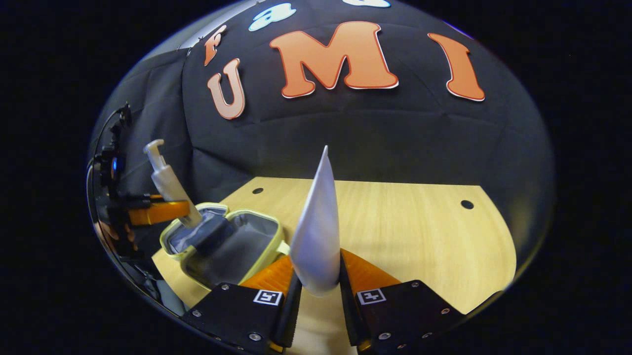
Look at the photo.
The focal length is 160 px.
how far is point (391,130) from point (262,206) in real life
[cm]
Roughly 51.0 centimeters in a straight line.
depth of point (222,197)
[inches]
That's 31.3 inches.
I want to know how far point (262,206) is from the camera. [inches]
21.2 inches or so.
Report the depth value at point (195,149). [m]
Its depth is about 0.665 meters.
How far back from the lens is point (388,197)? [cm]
The camera is 48.0 centimeters from point (388,197).
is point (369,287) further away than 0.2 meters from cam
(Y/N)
N
